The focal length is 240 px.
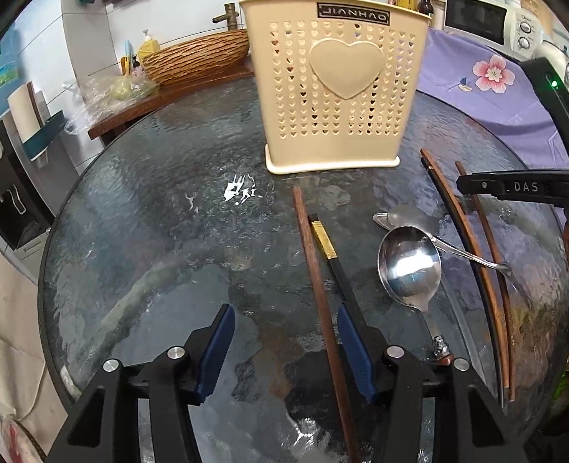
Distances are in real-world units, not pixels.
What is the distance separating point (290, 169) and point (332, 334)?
147 millimetres

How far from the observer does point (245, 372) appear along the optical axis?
11.0 centimetres

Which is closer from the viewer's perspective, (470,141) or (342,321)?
(342,321)

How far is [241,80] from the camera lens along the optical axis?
51.9cm

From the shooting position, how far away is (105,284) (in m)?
0.152

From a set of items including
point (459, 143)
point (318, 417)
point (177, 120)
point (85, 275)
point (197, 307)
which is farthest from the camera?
point (177, 120)

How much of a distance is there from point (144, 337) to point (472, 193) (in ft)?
0.967

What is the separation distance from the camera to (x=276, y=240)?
0.548ft

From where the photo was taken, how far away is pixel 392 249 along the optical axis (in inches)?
5.09

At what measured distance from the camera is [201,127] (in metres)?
0.319

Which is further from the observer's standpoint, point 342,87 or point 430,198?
point 430,198

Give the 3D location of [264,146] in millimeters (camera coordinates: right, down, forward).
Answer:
(-23, -97, 257)

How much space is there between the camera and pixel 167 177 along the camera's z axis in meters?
0.237

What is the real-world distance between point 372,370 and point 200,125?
14.79 inches

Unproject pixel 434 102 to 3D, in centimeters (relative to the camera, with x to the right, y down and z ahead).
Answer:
(33.3, -29.5, 38.9)

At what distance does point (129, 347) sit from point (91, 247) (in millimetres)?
127

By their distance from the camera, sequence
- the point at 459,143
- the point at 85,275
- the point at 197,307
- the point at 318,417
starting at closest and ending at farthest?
the point at 318,417, the point at 197,307, the point at 85,275, the point at 459,143

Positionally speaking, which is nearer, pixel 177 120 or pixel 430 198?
pixel 430 198

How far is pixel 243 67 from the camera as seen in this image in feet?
2.107

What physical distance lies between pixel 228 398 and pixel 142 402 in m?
0.059

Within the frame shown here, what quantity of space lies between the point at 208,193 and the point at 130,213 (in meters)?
0.089

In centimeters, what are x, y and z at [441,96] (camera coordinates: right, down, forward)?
(47.2, -42.3, 51.3)

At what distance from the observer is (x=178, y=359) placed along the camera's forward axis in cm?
6.3
